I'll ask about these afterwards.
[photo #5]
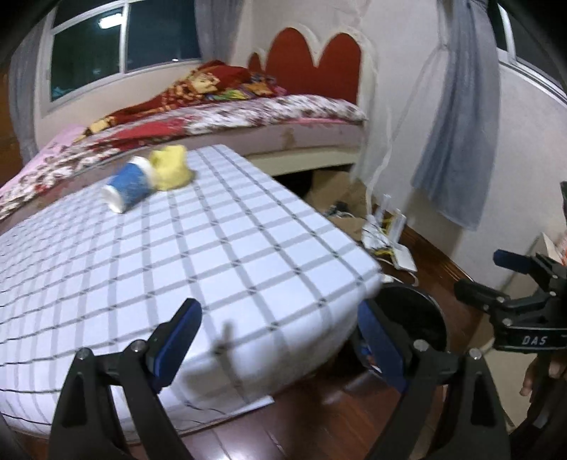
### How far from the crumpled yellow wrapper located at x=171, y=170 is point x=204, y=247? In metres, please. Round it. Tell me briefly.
That's roughly 0.18 meters.

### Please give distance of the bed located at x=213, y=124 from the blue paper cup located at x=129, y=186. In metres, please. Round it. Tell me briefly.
Best guess: 0.39 meters.

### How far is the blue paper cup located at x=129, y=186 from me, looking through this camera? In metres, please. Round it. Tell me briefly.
Its depth is about 0.28 meters.

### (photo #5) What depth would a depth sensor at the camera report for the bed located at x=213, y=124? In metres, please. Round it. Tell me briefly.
Approximately 0.56 meters.

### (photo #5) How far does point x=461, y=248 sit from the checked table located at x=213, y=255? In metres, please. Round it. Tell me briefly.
That's roughly 0.95 meters.

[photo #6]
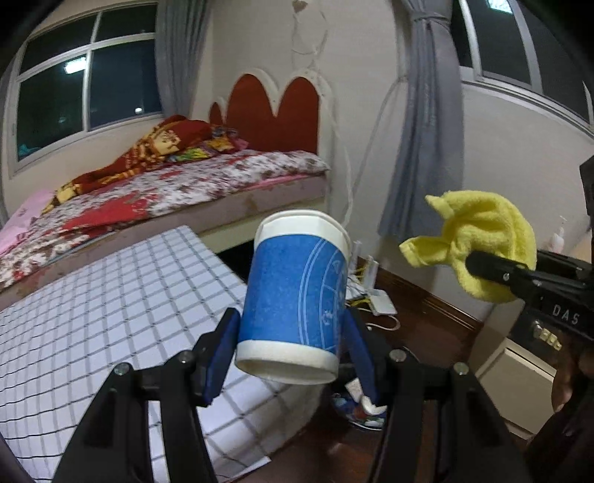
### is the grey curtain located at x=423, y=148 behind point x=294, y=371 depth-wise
yes

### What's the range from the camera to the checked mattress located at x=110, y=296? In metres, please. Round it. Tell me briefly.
Roughly 0.33 meters.

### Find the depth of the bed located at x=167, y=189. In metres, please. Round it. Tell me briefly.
0.63 meters from the camera.

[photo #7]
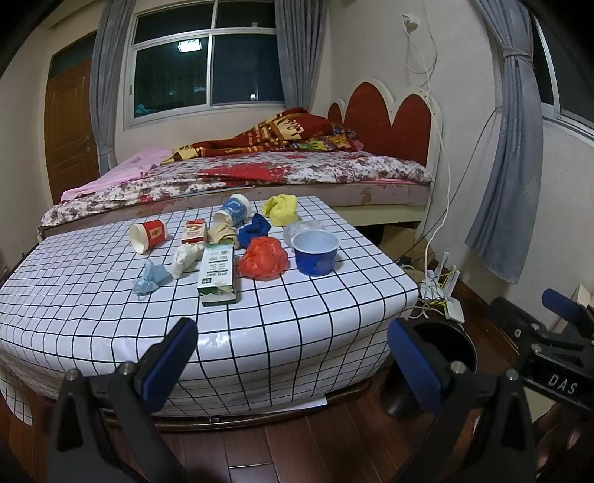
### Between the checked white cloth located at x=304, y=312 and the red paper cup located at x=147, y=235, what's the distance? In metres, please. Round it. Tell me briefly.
About 0.38 meters apart.

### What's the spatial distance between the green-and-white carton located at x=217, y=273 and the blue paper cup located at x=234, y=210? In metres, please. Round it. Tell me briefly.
0.24 meters

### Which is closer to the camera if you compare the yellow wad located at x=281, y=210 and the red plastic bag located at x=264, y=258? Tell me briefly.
The red plastic bag is closer.

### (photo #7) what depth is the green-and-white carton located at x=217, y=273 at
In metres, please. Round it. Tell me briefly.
About 0.32 meters.

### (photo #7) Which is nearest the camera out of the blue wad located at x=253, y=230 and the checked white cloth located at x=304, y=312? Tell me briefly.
The checked white cloth is closer.

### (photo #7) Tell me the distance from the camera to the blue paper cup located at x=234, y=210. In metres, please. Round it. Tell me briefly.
0.53 meters or so.

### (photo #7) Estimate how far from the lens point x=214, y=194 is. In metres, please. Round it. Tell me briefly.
Its depth is about 0.74 meters.

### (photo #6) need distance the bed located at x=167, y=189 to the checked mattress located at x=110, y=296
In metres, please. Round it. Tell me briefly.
Looks like 0.42 meters.

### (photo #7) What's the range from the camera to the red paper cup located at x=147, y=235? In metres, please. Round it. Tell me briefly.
About 0.43 meters from the camera.

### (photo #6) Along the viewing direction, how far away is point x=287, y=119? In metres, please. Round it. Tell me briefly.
Close to 1.07 meters.

